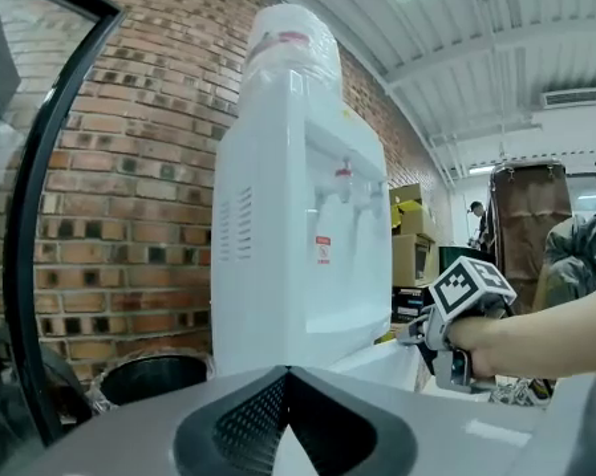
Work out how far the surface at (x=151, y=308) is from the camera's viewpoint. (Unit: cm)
42.7cm
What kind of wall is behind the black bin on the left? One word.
Brick
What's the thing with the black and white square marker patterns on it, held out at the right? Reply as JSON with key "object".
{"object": "hand-held gripper with a marker cube"}
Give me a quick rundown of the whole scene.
An indoor space with a brick wall and a white ribbed ceiling, with a tall white appliance in the middle and a black bin to its left. On the right, an arm reaches in holding a device with a patterned cube on it. Cardboard boxes and a tall brown covered item are in the background.
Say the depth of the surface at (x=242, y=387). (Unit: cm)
7.1cm
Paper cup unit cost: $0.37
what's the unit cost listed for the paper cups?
$0.37 per cup
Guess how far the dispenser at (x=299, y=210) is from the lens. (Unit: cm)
24.2cm
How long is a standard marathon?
A marathon is 42.195 km, or about 26.2 miles.
